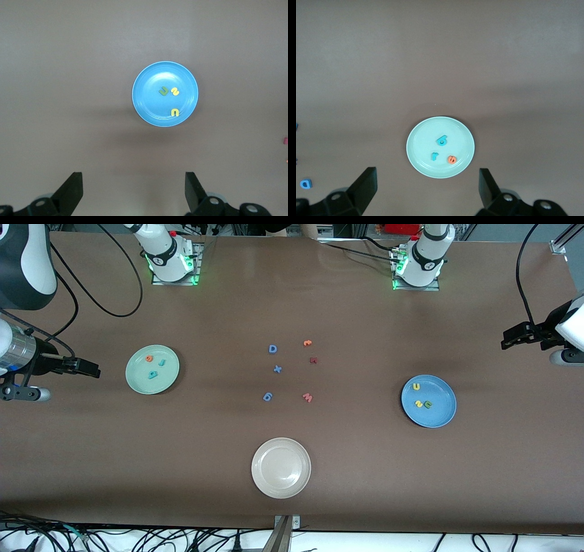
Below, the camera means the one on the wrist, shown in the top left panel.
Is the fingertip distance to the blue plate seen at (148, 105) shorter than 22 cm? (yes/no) no
